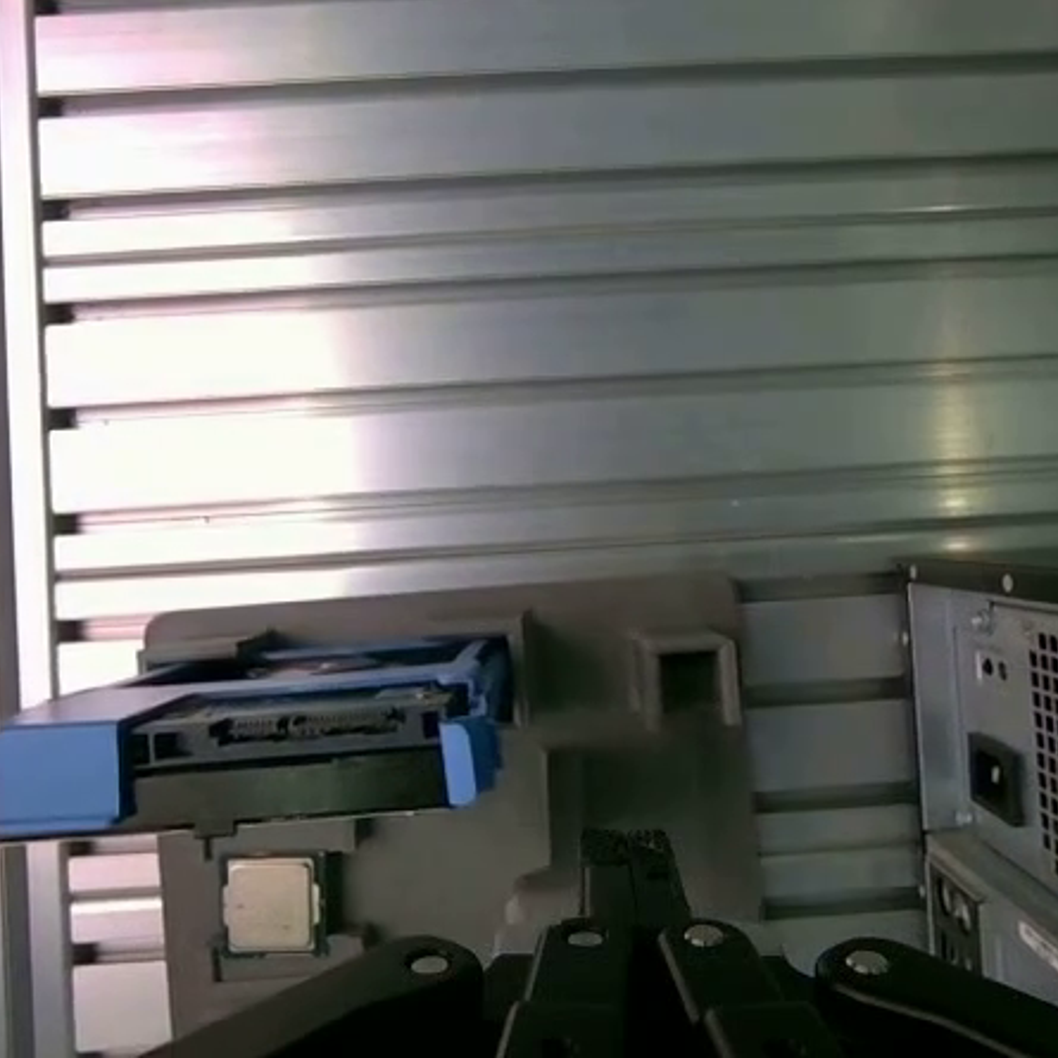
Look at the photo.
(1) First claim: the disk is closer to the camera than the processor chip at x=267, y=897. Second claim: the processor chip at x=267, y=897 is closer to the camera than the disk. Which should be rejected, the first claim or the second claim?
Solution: The second claim
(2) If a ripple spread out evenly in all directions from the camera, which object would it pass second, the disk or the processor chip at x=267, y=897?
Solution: The processor chip
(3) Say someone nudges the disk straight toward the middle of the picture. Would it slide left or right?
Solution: Right
